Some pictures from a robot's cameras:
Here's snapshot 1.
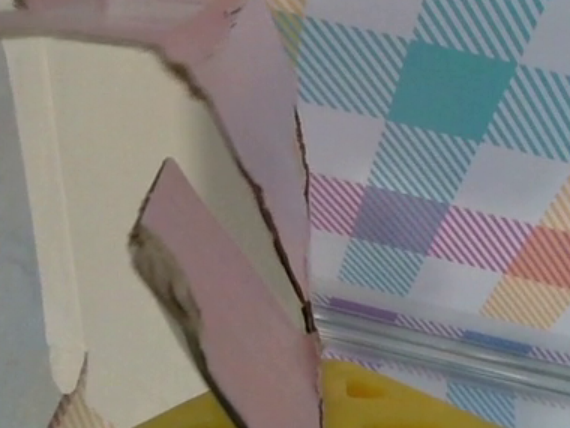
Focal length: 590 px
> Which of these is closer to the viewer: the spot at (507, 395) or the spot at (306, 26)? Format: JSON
{"result": "spot at (306, 26)"}
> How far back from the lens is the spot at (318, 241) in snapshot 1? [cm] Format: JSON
{"result_cm": 68.7}
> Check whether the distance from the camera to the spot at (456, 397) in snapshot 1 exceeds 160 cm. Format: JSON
{"result": false}
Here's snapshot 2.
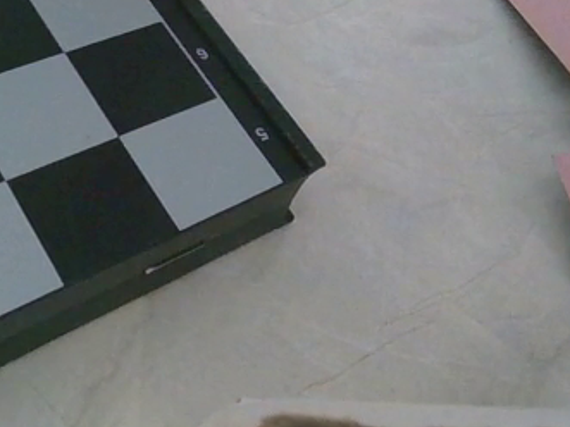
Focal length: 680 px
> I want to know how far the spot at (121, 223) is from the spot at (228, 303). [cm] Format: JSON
{"result_cm": 5.8}
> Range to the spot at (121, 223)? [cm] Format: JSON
{"result_cm": 20.5}
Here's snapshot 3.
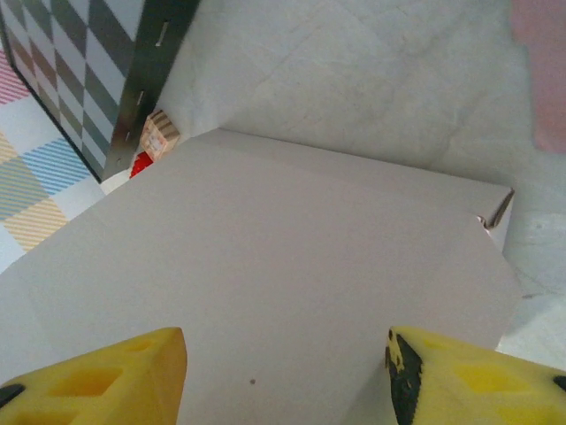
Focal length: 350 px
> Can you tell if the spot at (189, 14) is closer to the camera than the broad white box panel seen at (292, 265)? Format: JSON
{"result": false}
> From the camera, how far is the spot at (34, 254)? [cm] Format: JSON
{"result_cm": 19.1}
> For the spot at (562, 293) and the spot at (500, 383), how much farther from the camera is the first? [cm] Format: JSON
{"result_cm": 8.3}
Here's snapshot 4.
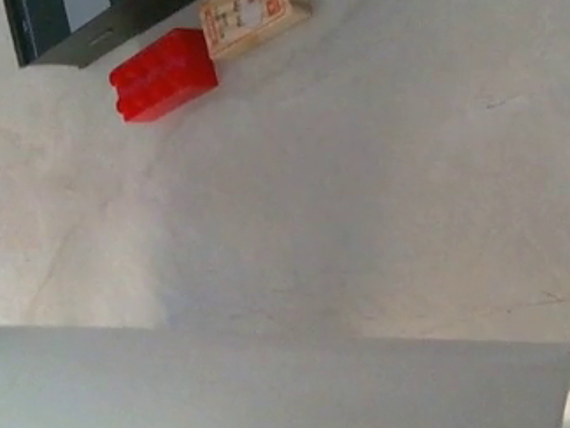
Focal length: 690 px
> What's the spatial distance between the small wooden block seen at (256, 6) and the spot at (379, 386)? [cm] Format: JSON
{"result_cm": 26.3}
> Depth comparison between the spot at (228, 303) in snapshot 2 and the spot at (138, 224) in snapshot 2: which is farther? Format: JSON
{"result": "spot at (228, 303) in snapshot 2"}
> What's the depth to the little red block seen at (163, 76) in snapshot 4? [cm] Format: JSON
{"result_cm": 36.9}
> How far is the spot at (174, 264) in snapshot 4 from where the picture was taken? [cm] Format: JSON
{"result_cm": 42.2}
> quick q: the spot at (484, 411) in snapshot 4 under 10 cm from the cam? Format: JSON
{"result": true}
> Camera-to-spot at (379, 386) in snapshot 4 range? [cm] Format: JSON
{"result_cm": 9.5}
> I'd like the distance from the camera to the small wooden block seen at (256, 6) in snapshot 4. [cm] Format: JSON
{"result_cm": 32.7}
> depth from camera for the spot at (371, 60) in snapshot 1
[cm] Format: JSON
{"result_cm": 48.4}
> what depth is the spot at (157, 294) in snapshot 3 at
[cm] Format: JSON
{"result_cm": 14.3}
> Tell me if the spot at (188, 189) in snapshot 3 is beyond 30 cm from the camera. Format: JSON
{"result": false}
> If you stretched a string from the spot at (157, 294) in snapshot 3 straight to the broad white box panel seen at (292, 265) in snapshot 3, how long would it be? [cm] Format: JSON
{"result_cm": 5.8}
